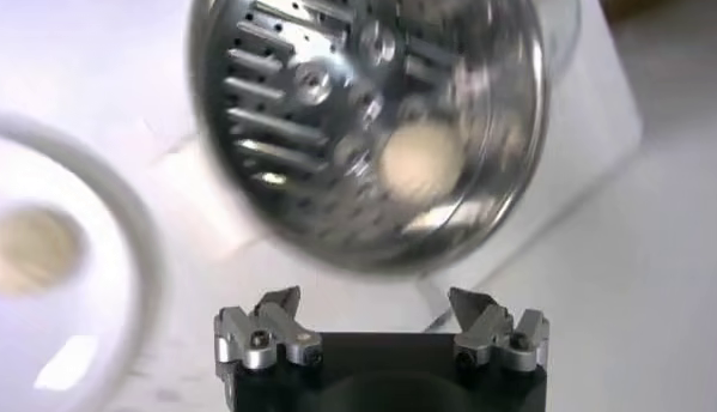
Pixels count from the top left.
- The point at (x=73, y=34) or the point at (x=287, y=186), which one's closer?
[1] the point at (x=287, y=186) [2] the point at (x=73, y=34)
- [1]
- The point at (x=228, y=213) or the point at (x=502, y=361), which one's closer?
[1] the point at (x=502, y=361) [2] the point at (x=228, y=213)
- [1]
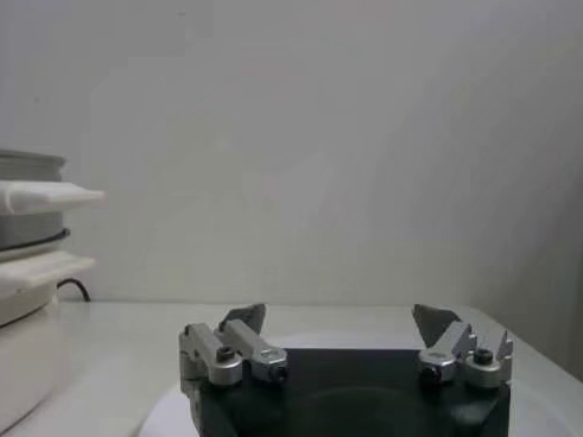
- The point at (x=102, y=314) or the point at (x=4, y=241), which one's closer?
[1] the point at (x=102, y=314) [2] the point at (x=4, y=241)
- [2]
